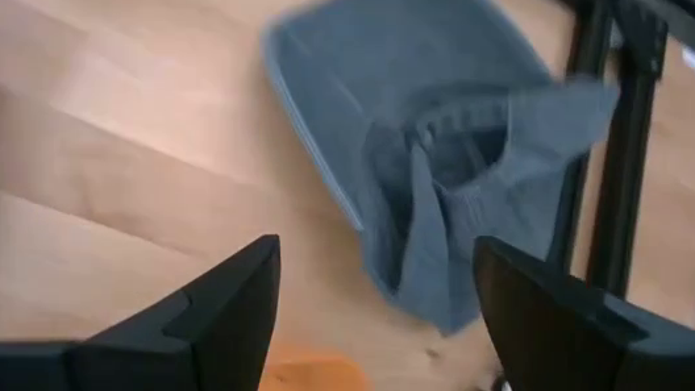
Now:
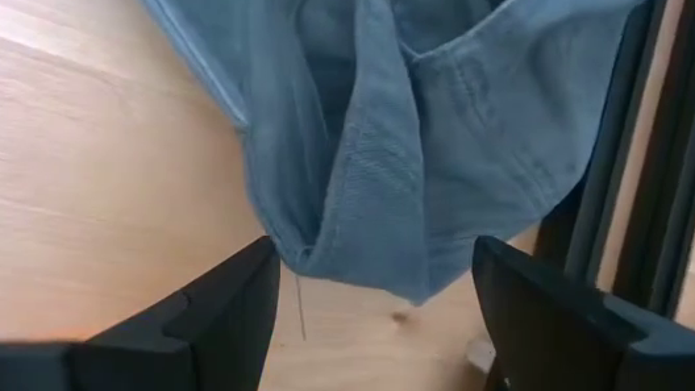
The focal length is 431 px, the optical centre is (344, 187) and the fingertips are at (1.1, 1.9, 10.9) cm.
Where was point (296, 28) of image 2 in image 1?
[373, 168]
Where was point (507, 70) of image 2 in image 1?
[495, 204]
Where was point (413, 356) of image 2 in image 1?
[441, 381]
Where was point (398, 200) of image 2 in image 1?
[435, 271]
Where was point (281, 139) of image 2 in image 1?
[378, 235]
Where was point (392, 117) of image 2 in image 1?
[432, 226]
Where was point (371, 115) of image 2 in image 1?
[422, 224]
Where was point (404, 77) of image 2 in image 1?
[436, 203]
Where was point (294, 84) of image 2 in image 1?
[378, 203]
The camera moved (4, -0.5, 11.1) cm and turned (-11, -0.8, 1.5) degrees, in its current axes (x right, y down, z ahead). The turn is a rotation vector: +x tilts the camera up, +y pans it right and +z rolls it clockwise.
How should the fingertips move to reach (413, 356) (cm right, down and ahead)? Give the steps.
In image 1: (441, 381)
Lens distortion: small
Without the rotation = (441, 381) rotated by (11, 0.8, -1.5) degrees = (445, 286)
Disparity in y = 286 - 356 = -70 px
Pixels from centre = 286 - 187 = 99 px
Depth = (focal length * move down - pixels from centre * move ahead) / disparity = (431 * (-0.5) - 99 * 11.1) / (-70) = (-215.5 - 1098.9) / (-70) = -1314.4 / (-70) = 18.8 cm
Right of the camera = (x - centre x) * depth / focal length = (413 - 344) * 18.8 / 431 = 3.0 cm
Down from the camera = (y - centre y) * depth / focal length = (356 - 187) * 18.8 / 431 = 7.4 cm
Offset = (right, down, depth) - fingertips = (3.0, 7.4, 18.8) - (1.1, 1.9, 10.9) = (1.9, 5.5, 7.9) cm
Between the fingers? no
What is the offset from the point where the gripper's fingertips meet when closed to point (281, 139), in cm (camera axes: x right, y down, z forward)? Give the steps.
In image 1: (378, 235)
Lens distortion: small
Without the rotation = (378, 235) rotated by (11, 0.8, -1.5) degrees = (384, 151)
Disparity in x = 384 - 281 = 103 px
Pixels from centre = 384 - 344 = 40 px
Depth = (focal length * move right - pixels from centre * move ahead) / disparity = (431 * 4 - 40 * 11.1) / 103 = (1724 - 444) / 103 = 1280 / 103 = 12.4 cm
Right of the camera = (x - centre x) * depth / focal length = (281 - 344) * 12.4 / 431 = -1.8 cm
Down from the camera = (y - centre y) * depth / focal length = (139 - 187) * 12.4 / 431 = -1.4 cm
Offset = (right, down, depth) - fingertips = (-1.8, -1.4, 12.4) - (1.1, 1.9, 10.9) = (-2.9, -3.3, 1.5) cm
Between the fingers? no
